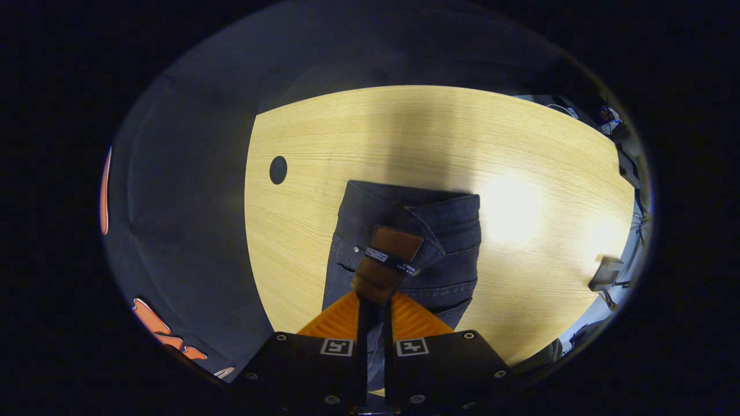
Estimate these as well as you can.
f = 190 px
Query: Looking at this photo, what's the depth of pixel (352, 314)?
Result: 98 mm
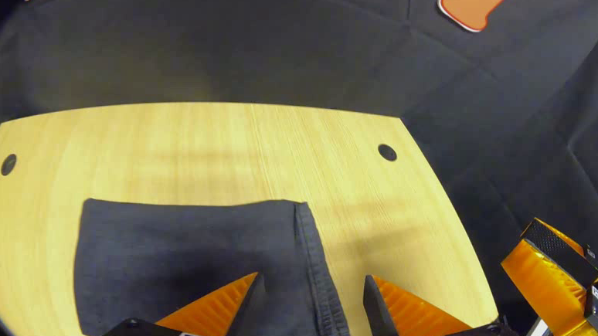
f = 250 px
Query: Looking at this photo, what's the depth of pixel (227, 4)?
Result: 300 mm
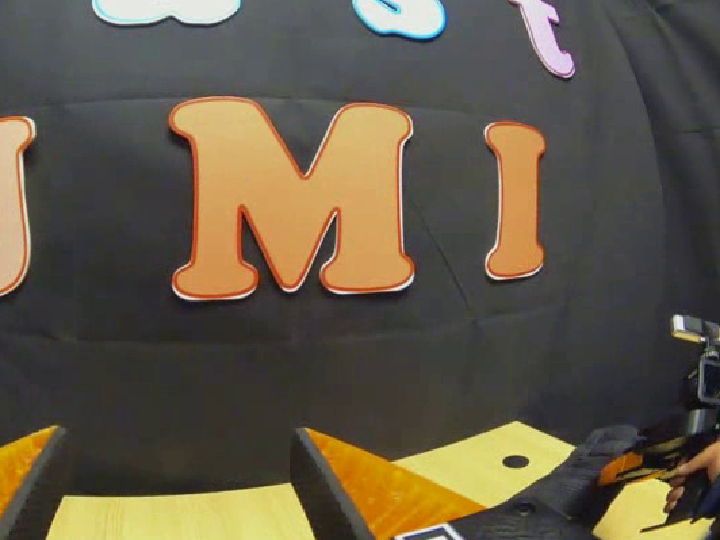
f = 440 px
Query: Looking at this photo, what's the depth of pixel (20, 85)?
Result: 455 mm
